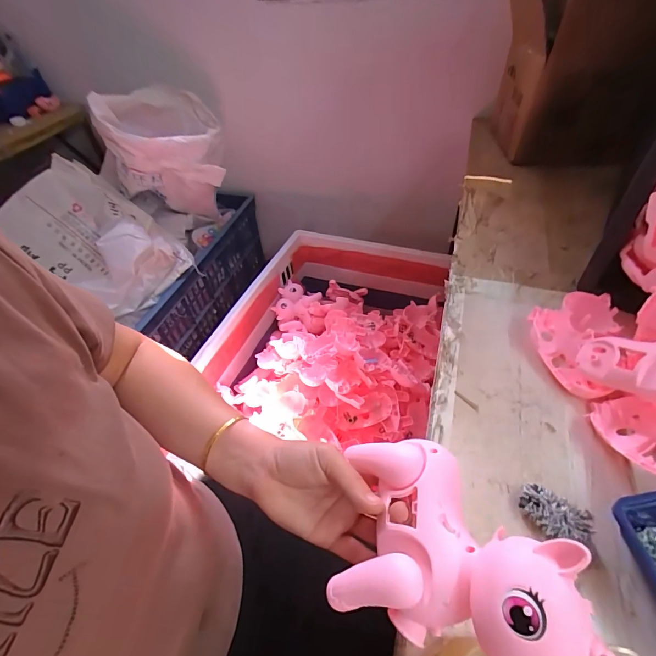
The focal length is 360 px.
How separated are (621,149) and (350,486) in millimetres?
840

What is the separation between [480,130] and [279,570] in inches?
39.02

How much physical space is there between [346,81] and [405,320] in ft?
2.077

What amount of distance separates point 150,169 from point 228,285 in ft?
1.526

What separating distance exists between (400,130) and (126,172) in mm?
768

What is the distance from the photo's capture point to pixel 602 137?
69.5 centimetres

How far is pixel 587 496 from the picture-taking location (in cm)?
34.6

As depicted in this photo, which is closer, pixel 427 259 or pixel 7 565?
pixel 7 565

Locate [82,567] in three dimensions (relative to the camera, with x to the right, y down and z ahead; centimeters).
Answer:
(-12.5, 12.2, 18.4)

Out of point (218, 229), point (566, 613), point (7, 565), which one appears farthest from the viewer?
point (218, 229)

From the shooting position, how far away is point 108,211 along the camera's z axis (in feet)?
3.389

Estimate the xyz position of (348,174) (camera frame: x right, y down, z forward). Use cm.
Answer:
(7.3, -55.4, 130.9)

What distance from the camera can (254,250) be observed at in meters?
1.476

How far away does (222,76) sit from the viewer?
101.6 cm

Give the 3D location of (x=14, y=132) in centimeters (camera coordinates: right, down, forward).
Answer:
(-97.1, -60.6, 111.8)

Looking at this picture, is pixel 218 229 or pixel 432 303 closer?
pixel 432 303

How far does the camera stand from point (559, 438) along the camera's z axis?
38.4cm

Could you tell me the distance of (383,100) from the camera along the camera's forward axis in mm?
912

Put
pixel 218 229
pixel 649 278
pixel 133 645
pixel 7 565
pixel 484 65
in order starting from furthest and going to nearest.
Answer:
1. pixel 218 229
2. pixel 484 65
3. pixel 649 278
4. pixel 133 645
5. pixel 7 565

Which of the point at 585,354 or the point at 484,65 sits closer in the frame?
the point at 585,354

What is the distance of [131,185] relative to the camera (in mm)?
1034

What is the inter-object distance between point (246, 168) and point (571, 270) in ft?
3.596

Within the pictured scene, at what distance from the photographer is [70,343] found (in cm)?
22.9
